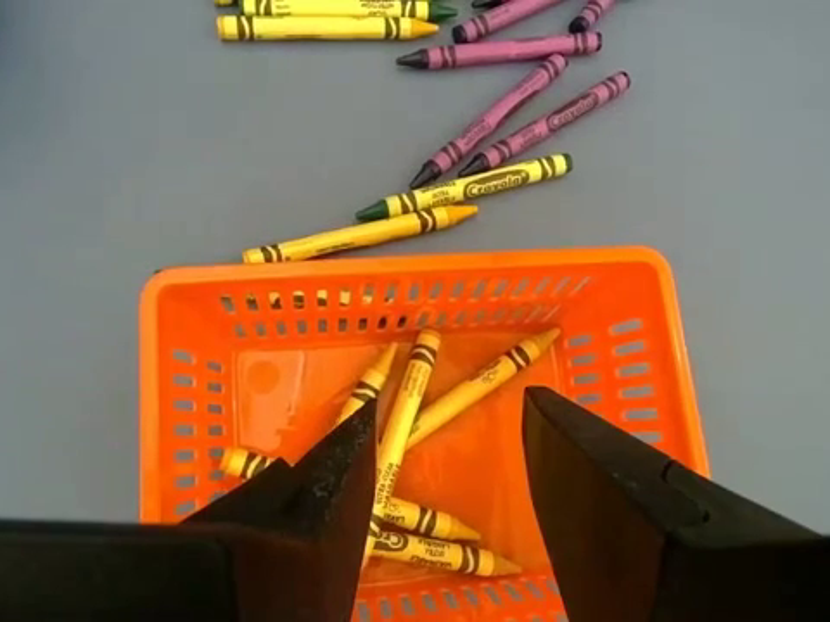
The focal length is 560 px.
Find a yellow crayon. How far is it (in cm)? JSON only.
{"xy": [467, 394], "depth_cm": 20.0}
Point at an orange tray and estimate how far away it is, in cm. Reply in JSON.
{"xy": [263, 337], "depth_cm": 19.6}
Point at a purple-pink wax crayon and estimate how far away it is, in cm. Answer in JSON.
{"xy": [540, 78], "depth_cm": 23.5}
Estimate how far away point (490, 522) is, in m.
0.20
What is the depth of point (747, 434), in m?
0.22
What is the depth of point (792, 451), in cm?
22.3
